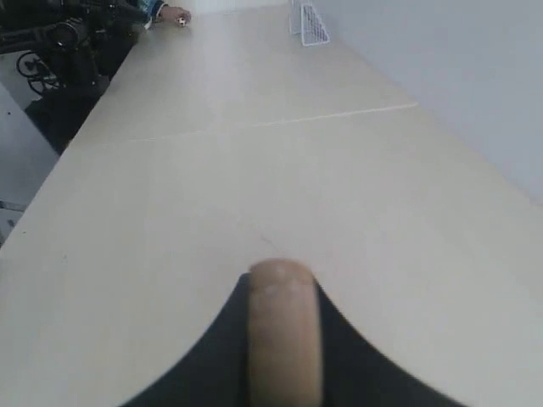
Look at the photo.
Can you tell if the surface at (145, 292) is closer to the camera than the surface at (67, 378)? Yes or no?
no

Depth estimate for the surface at (484, 301), please. [cm]
43.5

What's the distance to the surface at (210, 311) from the camera position (cm)?
44.4

Estimate how far from the lens the surface at (510, 80) is. [cm]
57.1

Straight-line distance, the surface at (145, 292) to the surface at (484, 301) (cm)?
36.3

Work out how far the surface at (42, 348) is from the camera's viewpoint. [cm]
41.6

quick q: the surface at (445, 264) under 60 cm from the cam? Yes or no?
yes

